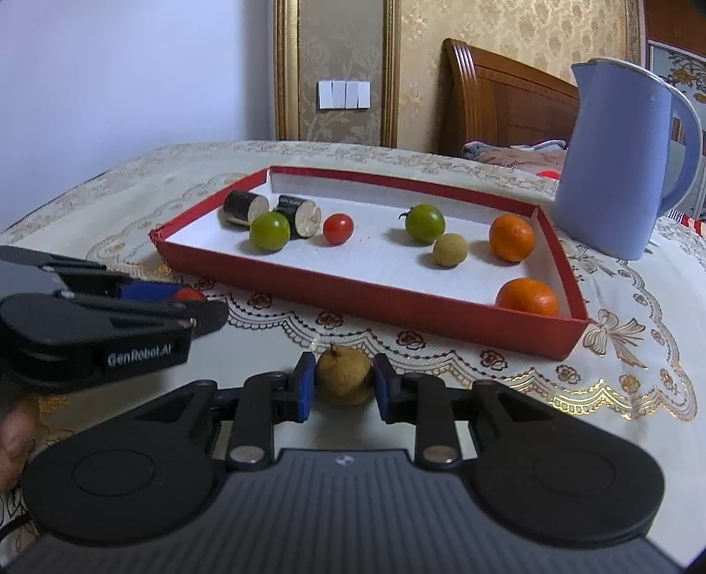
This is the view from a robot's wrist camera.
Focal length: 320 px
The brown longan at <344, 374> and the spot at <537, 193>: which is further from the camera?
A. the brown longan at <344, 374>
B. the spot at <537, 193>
B. the spot at <537, 193>
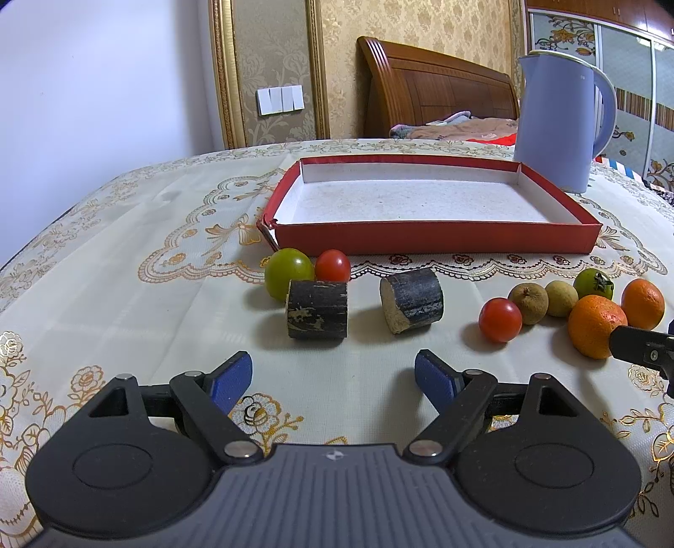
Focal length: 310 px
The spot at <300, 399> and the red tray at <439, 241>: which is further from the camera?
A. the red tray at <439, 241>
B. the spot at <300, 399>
A. the red tray at <439, 241>
